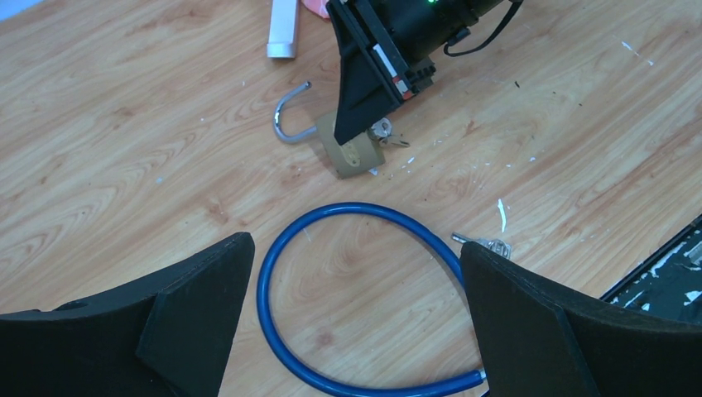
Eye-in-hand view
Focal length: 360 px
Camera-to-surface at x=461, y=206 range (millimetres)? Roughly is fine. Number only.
357
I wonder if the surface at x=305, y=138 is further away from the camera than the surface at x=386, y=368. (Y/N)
Y
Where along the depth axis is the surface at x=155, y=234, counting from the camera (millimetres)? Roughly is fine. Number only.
367
